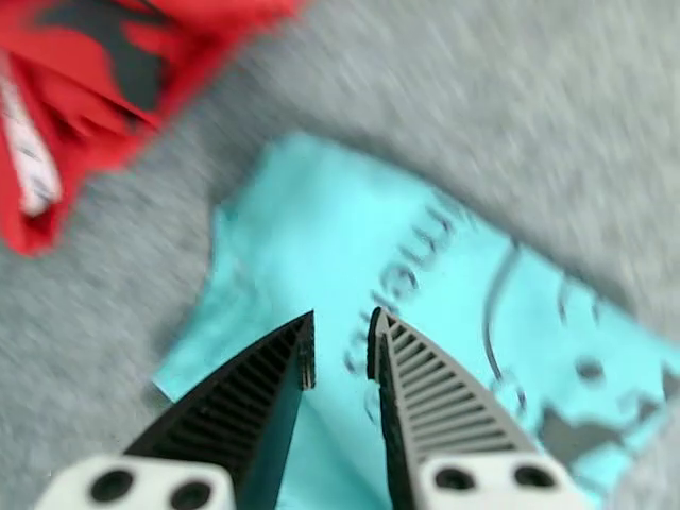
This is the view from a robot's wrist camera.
* **depth reading for the red shirt at pixel (x=129, y=53):** 14.8 centimeters.
* **camera range to point (x=36, y=400):** 18.7 centimeters.
* **depth reading for the teal shirt at pixel (x=320, y=234):** 17.8 centimeters.
* **3D dist the red shirt at pixel (x=129, y=53) to the teal shirt at pixel (x=320, y=234):** 8.4 centimeters.
